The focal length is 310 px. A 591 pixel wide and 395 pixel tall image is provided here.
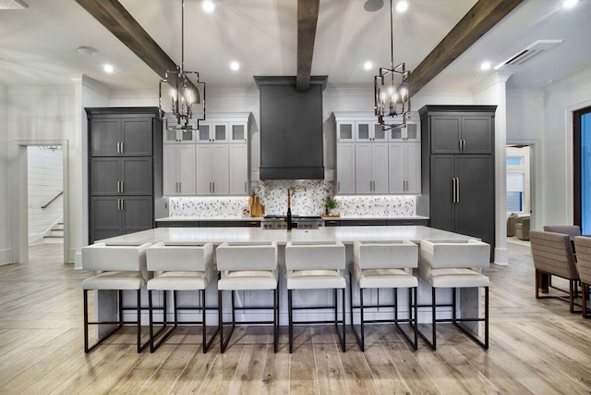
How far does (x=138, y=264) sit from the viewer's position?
2.36 m

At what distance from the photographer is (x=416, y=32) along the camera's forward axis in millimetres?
3748

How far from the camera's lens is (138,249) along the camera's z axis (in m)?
2.37

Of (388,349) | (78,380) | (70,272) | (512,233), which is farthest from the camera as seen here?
(512,233)

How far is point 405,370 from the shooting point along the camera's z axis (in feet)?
7.09

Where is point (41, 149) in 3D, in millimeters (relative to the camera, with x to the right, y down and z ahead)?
(-6838, -1291, 8219)

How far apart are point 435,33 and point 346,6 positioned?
4.31 feet

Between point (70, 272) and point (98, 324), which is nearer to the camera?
point (98, 324)

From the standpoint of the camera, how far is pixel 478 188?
516 cm

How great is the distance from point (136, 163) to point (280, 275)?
11.8 ft

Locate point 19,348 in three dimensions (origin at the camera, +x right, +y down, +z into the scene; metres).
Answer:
(-2.27, 1.24, 2.52)

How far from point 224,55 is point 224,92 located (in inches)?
53.6

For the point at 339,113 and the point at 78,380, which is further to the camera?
the point at 339,113

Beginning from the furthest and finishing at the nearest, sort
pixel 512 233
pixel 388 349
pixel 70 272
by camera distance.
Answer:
pixel 512 233 → pixel 70 272 → pixel 388 349

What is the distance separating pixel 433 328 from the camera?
2.40 meters

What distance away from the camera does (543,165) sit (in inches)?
233

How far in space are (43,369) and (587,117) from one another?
7962 millimetres

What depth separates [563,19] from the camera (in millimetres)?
3508

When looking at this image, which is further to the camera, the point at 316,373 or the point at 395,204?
the point at 395,204

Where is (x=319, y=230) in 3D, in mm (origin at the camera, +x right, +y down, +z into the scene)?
(258, 350, 3223)

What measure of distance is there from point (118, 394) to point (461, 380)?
2215 mm

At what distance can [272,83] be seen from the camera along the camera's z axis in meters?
5.01

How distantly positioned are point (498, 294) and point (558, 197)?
3.33 metres
